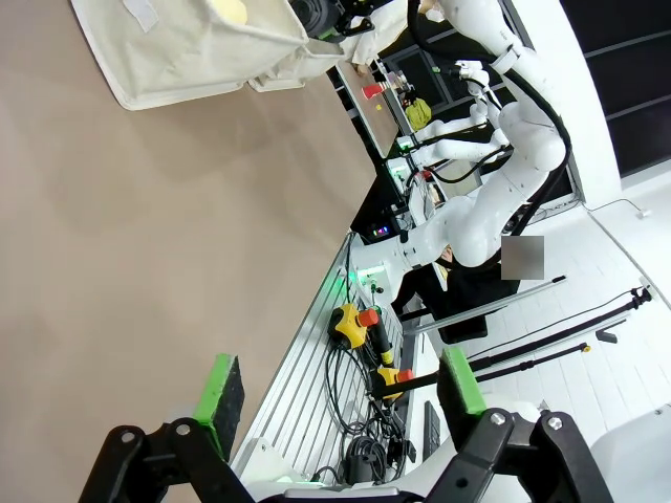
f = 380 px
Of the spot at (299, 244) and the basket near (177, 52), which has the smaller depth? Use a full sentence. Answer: Comparing the spot at (299, 244) with the basket near (177, 52), the nearer to the camera is the basket near (177, 52).
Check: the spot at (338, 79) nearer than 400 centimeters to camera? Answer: Yes.
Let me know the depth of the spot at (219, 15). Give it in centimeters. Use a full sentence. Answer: The distance from the camera to the spot at (219, 15) is 27.1 centimeters.
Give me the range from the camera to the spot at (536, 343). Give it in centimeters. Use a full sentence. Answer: The distance between the lens and the spot at (536, 343) is 67.5 centimeters.
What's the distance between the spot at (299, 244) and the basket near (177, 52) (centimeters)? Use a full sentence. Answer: The spot at (299, 244) and the basket near (177, 52) sit about 32.3 centimeters from each other.
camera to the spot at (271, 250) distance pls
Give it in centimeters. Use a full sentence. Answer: The spot at (271, 250) has a depth from the camera of 47.9 centimeters.
